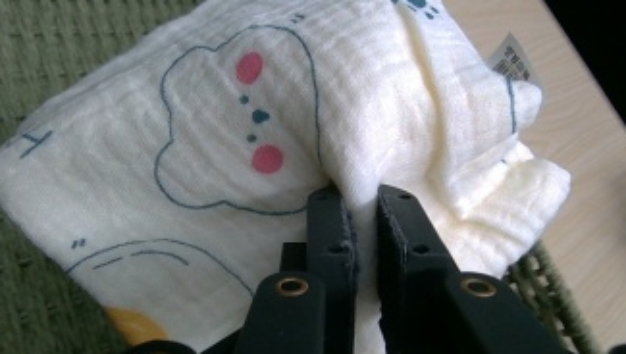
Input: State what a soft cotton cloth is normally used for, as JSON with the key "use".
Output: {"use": "wiping or drying"}
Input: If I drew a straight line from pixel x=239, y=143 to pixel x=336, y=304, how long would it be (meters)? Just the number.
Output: 0.06
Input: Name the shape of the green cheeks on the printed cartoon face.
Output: The cheeks are pink, and roughly oval.
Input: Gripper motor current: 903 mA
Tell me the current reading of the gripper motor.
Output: The gripper motor current is 903 mA.
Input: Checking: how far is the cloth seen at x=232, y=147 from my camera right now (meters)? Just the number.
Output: 0.11
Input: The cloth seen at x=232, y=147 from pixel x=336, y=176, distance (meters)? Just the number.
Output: 0.03
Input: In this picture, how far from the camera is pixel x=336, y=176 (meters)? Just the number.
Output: 0.11
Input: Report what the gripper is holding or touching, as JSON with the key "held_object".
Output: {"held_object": "white cloth with printed drawings"}
